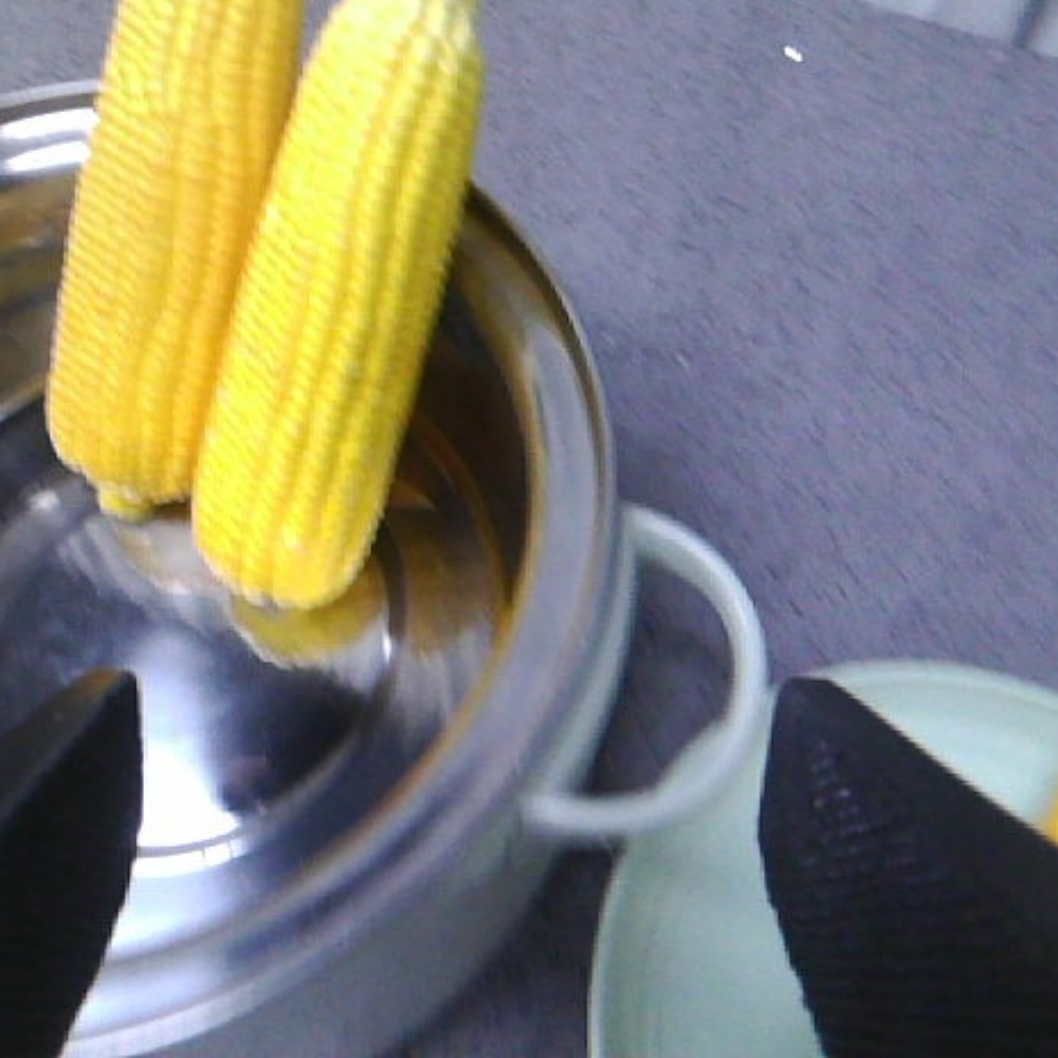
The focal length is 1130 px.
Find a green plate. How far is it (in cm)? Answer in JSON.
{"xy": [695, 979], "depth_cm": 31.0}
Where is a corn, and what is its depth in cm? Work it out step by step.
Pixel: (199, 80)
Endpoints: (74, 210), (243, 248)
Apparent size = √((243 - 74)² + (248 - 210)²) = 173 px
Real size ≈ 4.3 cm
Depth = focal length × real size / apparent size = 1130 × 4.3 / 173 = 28.1 cm
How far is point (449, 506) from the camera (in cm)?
31.6
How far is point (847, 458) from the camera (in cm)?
40.9
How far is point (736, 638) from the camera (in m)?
0.244
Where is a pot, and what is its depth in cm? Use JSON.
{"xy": [365, 763], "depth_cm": 30.4}
